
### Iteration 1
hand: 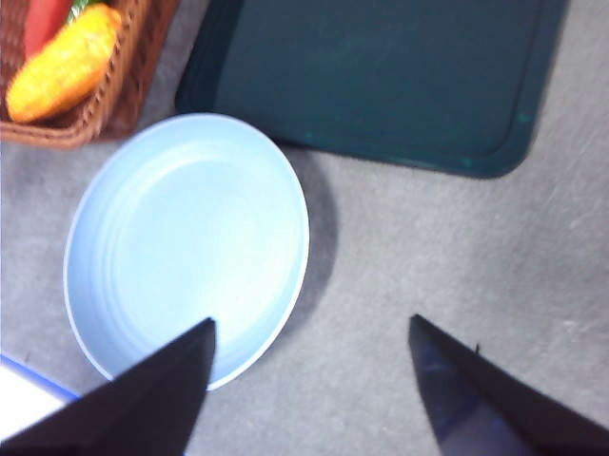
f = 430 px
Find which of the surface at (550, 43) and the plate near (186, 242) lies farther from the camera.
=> plate near (186, 242)

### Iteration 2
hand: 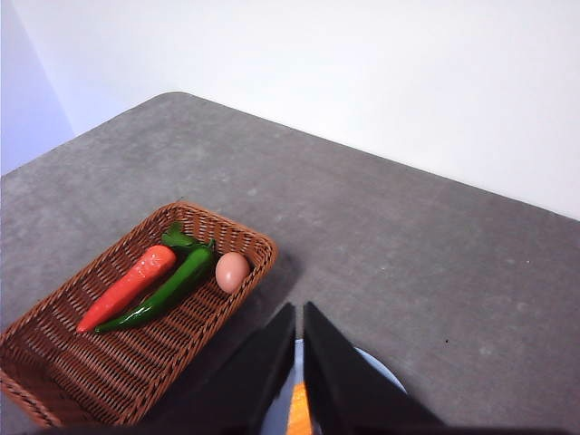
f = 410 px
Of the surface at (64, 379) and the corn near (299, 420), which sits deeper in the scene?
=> surface at (64, 379)
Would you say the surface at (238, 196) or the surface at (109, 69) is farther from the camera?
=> surface at (109, 69)
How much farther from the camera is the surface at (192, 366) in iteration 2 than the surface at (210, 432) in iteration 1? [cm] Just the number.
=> 17.8
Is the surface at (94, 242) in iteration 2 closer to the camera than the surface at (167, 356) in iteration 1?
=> No.
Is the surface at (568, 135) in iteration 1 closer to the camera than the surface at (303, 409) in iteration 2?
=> Yes.
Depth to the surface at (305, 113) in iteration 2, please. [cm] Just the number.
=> 80.3
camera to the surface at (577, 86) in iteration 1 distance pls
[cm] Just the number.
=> 25.7
